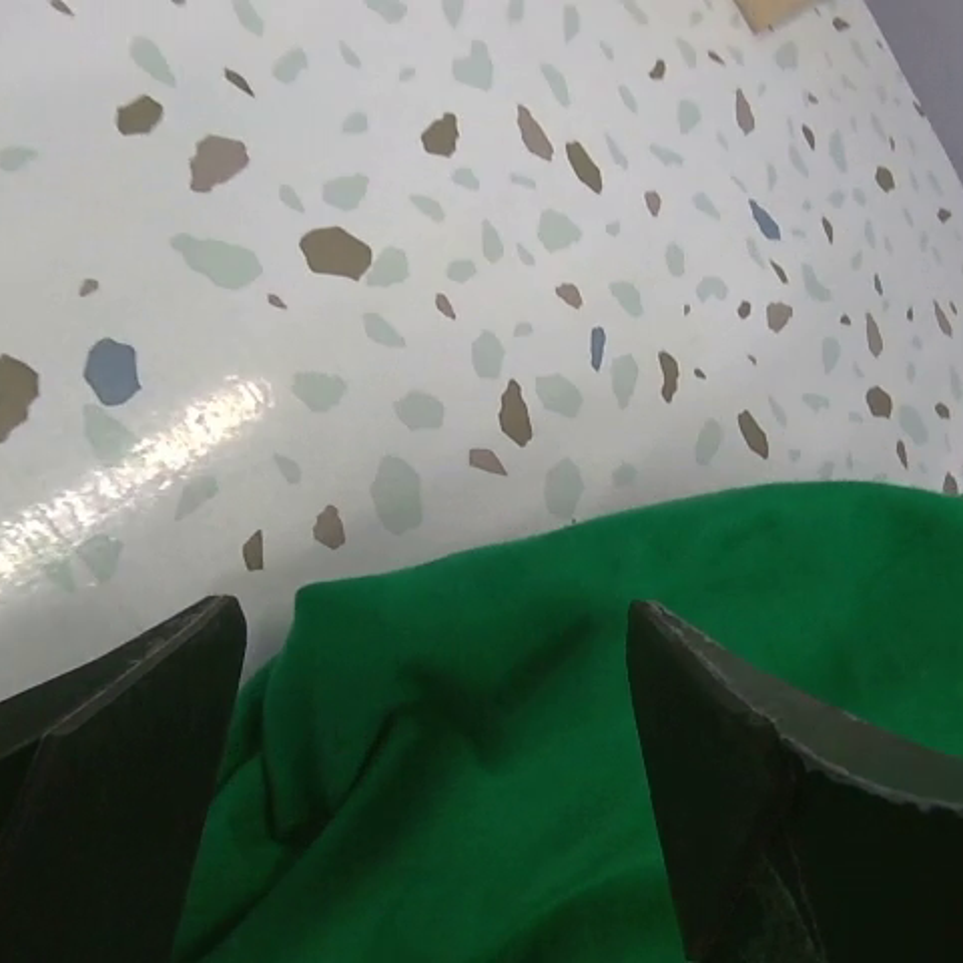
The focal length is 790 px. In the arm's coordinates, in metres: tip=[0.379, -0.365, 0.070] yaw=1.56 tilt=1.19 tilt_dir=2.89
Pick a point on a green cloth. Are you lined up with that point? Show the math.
Green cloth: pixel (434, 801)
Spot straight below the gripper: (370, 630)
Offset right in the image ≈ 0.020 m
Offset up in the image ≈ -0.037 m
Image right, in the arm's axes = (cos(yaw), sin(yaw)) = (cos(1.56), sin(1.56)) = (0.011, 1.000)
Image up, in the arm's axes = (-sin(yaw), cos(yaw)) = (-1.000, 0.011)
Move = offset right · image right + offset up · image up = 0.020 · (0.011, 1.000) + (-0.037) · (-1.000, 0.011) = (0.037, 0.020) m
Goal = tip + move = (0.379, -0.365) + (0.037, 0.020) = (0.416, -0.345) m
Length of the move = √(0.037² + 0.020²) = 0.042 m
Lined up (within 0.02 m)? 0.042 ≥ 0.02, so no
